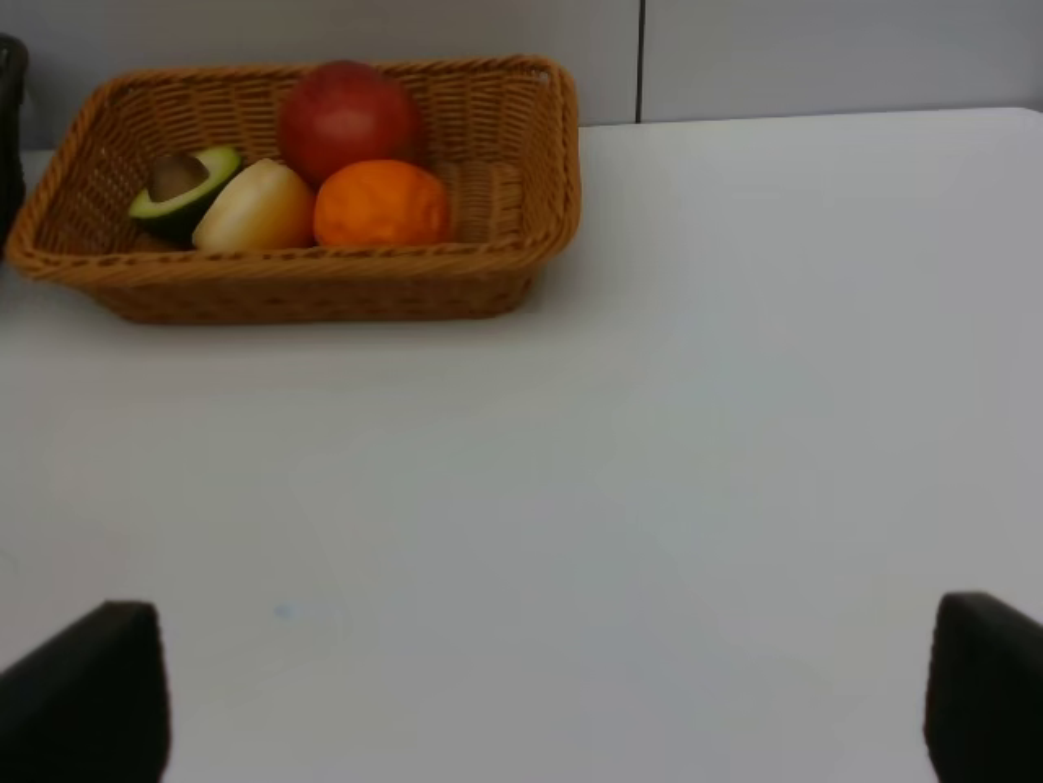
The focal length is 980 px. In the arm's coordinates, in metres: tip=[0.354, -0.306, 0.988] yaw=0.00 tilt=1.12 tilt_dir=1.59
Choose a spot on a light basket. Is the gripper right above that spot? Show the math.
Light basket: pixel (294, 286)
Where the gripper would land: below the picture
Gap right in the picture ≈ -0.124 m
Gap up in the picture ≈ 0.314 m
Picture right, in the arm's axes = (cos(yaw), sin(yaw)) = (cos(0.00), sin(0.00)) = (1.000, 0.000)
Picture up, in the arm's axes = (-sin(yaw), cos(yaw)) = (0.000, 1.000)
Move = gap right × picture right + gap up × picture up = -0.124 × (1.000, 0.000) + 0.314 × (0.000, 1.000) = (-0.124, 0.314) m
New position = tip + move = (0.354, -0.306) + (-0.124, 0.314) = (0.230, 0.008) m
Distance to move = √((-0.124)² + 0.314²) = 0.338 m
Lined up (within 0.02 m)? 0.338 ≥ 0.02, so no
